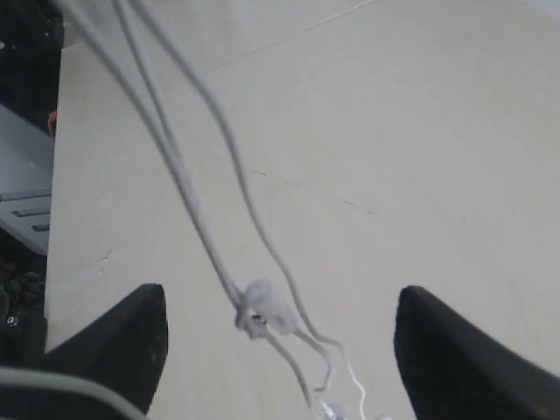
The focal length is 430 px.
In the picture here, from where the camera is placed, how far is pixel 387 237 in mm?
420

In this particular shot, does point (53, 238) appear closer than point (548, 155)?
No

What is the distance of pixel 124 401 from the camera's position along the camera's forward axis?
9.2 centimetres

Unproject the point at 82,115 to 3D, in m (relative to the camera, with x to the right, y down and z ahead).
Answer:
(-0.318, -0.125, 0.707)

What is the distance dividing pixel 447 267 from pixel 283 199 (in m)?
0.184

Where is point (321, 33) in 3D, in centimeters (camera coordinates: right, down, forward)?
(6.7, -24.9, 67.8)

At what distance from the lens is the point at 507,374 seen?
75 mm

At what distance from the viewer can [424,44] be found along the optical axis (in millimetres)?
593

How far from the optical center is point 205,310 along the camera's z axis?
1.380 ft

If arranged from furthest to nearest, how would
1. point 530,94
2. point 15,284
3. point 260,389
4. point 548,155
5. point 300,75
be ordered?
point 15,284 > point 300,75 > point 530,94 > point 548,155 > point 260,389

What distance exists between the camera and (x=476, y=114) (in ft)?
1.609

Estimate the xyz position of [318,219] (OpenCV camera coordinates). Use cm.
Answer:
(4.3, 2.8, 45.5)

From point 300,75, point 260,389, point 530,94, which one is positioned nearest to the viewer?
point 260,389

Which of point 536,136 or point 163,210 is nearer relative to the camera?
point 536,136

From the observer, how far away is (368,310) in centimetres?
38.0

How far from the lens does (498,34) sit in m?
0.566

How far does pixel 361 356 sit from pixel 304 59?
0.445m

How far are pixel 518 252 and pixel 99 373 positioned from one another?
385 mm

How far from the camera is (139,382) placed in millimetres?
100

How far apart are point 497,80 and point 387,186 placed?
19.8 centimetres

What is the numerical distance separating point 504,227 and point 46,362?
0.403 metres

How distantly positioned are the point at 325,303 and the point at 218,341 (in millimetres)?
104

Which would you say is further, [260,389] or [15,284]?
[15,284]
